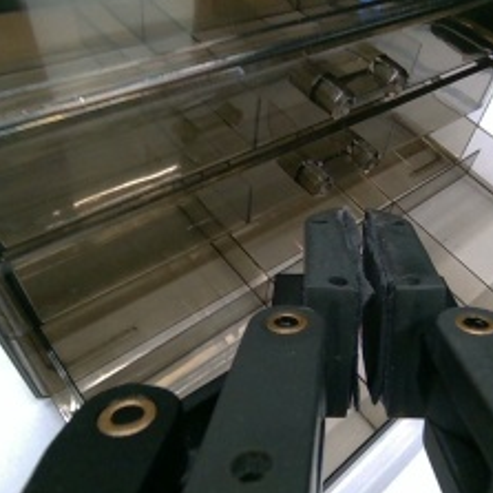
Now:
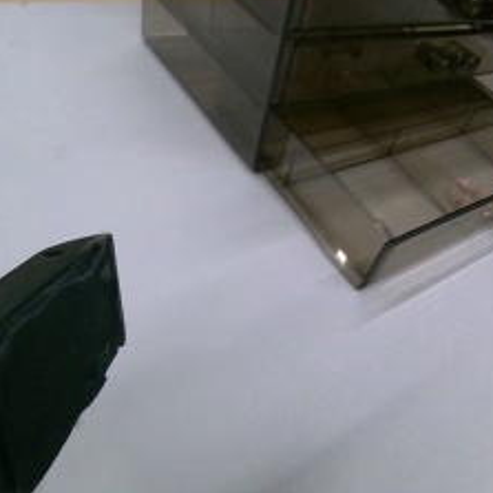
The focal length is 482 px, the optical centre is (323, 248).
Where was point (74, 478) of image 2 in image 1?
out of view
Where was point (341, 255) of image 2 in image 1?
out of view
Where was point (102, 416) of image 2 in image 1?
out of view
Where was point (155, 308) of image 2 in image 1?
out of view
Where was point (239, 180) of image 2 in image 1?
[21, 414]
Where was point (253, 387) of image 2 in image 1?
out of view
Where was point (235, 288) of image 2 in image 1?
out of view
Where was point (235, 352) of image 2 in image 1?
out of view
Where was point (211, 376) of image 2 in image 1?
out of view
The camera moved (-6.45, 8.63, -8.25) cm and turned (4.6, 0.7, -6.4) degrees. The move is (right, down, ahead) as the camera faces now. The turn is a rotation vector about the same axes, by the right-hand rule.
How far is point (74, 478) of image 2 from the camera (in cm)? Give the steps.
In image 1: out of view, so can't triangulate
Estimated depth ≈ 12.9 cm
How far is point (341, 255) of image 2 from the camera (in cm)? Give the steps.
In image 1: out of view, so can't triangulate
Estimated depth ≈ 20.9 cm
